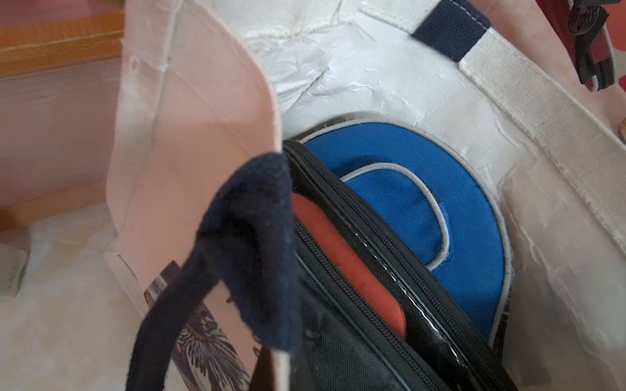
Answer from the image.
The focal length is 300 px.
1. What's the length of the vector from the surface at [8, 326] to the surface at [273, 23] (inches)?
12.5
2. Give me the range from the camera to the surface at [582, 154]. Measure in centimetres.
19.4
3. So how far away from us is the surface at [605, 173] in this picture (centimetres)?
18.6
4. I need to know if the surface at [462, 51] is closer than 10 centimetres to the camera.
No
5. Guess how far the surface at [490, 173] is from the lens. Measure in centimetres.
22.9
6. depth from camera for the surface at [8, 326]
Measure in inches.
9.2
